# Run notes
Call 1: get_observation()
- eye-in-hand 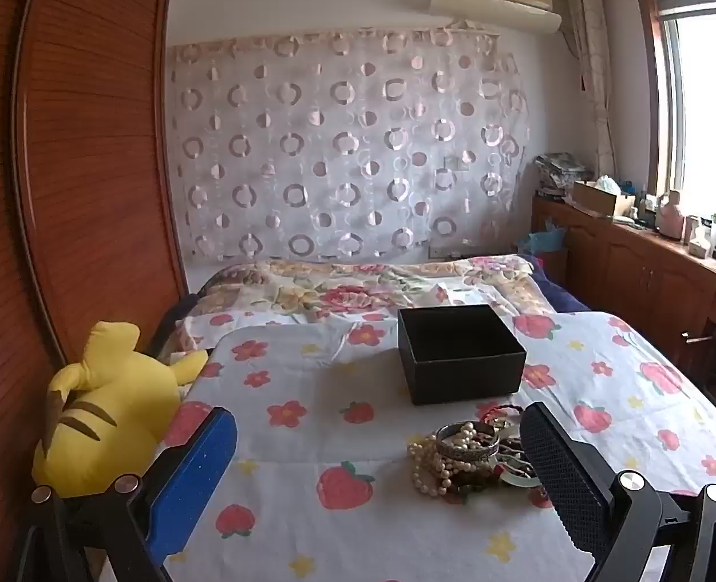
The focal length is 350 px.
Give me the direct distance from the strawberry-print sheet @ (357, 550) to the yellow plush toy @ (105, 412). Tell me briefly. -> 517 millimetres
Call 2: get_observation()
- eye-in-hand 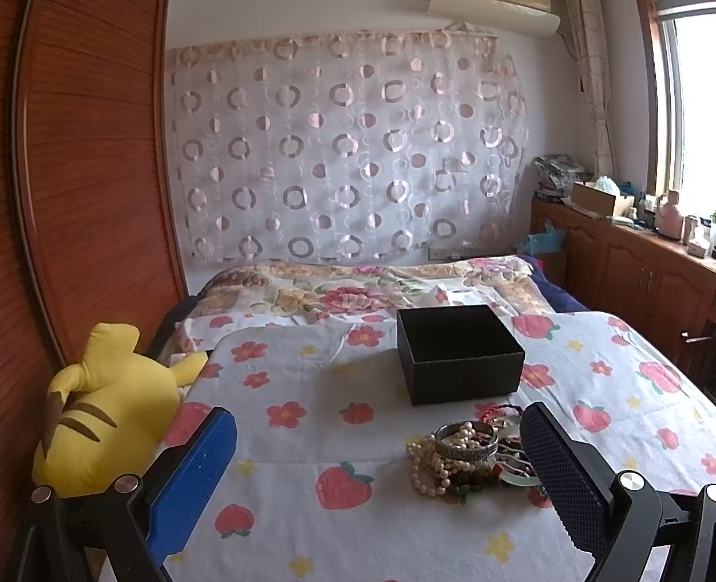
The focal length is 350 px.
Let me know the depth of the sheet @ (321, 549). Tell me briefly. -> It's 210 millimetres away.
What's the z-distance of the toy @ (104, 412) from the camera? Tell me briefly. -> The camera is 475 millimetres from the toy @ (104, 412).
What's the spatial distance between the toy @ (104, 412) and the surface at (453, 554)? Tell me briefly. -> approx 589 millimetres
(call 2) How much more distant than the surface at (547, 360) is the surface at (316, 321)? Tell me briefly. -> The surface at (316, 321) is farther by 683 millimetres.
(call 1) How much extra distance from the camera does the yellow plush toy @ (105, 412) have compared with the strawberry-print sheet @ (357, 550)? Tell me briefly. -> 264 millimetres farther.
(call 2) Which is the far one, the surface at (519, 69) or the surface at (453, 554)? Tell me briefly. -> The surface at (519, 69) is further away.
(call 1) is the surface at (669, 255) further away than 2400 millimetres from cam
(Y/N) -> N
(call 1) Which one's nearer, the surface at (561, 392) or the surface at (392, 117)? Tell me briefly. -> Should be the surface at (561, 392).
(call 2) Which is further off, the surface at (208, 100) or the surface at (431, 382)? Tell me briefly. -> The more distant is the surface at (208, 100).
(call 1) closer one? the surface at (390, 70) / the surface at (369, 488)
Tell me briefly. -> The surface at (369, 488) is closest.
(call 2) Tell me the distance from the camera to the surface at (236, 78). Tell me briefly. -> It's 1775 millimetres away.
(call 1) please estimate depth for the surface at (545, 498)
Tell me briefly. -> I'd say 229 millimetres.
